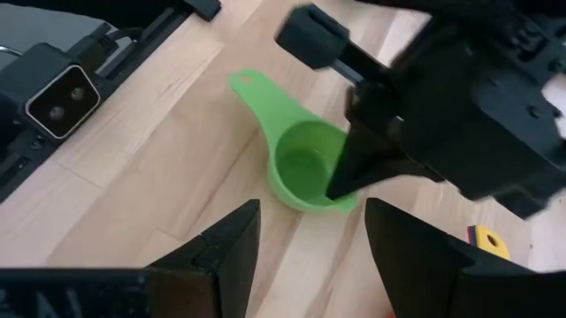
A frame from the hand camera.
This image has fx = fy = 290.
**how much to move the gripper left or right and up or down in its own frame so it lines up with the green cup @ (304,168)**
Right 0.7 cm, down 3.6 cm.

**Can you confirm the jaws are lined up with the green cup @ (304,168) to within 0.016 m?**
No.

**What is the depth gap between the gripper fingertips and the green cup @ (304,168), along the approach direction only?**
13.1 cm.

